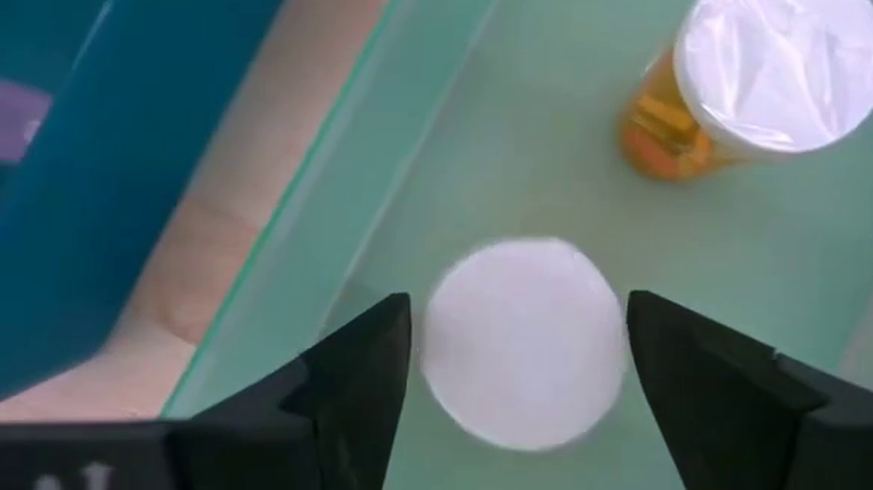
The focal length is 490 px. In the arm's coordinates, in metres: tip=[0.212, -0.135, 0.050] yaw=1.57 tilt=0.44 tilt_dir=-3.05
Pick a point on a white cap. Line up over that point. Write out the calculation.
White cap: pixel (782, 39)
Going straight down, the gripper lands at: (525, 318)
Offset right in the image ≈ 0.054 m
Offset up in the image ≈ 0.060 m
Image right, in the arm's axes = (cos(yaw), sin(yaw)) = (cos(1.57), sin(1.57)) = (0.001, 1.000)
Image up, in the arm's axes = (-sin(yaw), cos(yaw)) = (-1.000, 0.001)
Move = offset right * image right + offset up * image up = 0.054 * (0.001, 1.000) + 0.060 * (-1.000, 0.001) = (-0.060, 0.054) m
Goal = tip + move = (0.212, -0.135) + (-0.060, 0.054) = (0.152, -0.081) m
Length of the move = sqrt((-0.060)^2 + 0.054^2) = 0.081 m
Lined up to begin with (within 0.02 m)? 0.081 >= 0.02, so no
